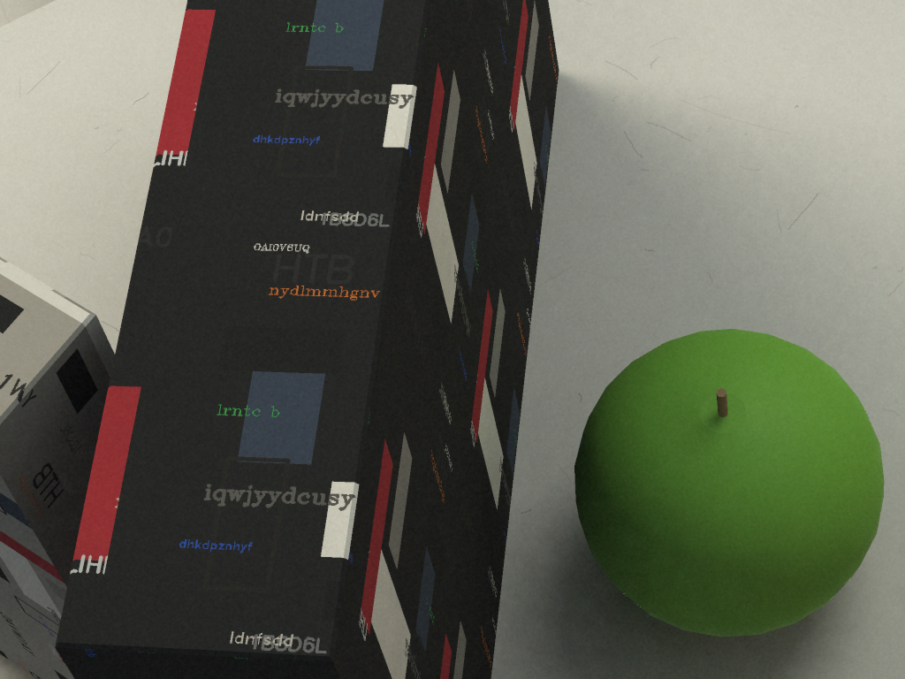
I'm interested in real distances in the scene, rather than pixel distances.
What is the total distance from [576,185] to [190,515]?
28.9cm

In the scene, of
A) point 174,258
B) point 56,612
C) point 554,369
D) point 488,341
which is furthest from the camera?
point 554,369

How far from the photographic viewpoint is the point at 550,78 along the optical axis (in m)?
0.772

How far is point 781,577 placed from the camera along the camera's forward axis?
0.639 m

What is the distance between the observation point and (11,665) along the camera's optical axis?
0.712 m

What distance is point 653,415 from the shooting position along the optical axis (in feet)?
2.116

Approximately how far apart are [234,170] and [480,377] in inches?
5.02

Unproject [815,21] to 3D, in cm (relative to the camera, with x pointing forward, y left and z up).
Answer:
(79.0, -11.2, 9.8)

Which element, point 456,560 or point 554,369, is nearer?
point 456,560

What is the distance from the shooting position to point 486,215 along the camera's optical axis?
0.658m

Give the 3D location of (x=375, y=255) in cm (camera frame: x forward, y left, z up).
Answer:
(53.4, 1.6, 1.7)

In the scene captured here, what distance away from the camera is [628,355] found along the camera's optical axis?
738 mm

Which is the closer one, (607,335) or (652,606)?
(652,606)

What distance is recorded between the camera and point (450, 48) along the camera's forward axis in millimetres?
597

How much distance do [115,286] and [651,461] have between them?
207mm

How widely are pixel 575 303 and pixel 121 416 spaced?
9.87 inches

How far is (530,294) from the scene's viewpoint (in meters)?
0.745

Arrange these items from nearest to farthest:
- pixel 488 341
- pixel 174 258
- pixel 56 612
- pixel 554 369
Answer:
1. pixel 174 258
2. pixel 56 612
3. pixel 488 341
4. pixel 554 369

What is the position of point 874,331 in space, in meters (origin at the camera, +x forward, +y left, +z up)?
(0.731, -0.120, 0.002)

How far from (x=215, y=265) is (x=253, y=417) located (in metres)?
0.038

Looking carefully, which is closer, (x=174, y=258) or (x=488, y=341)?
(x=174, y=258)

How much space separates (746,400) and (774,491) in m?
0.024

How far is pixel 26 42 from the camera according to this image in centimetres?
82.6
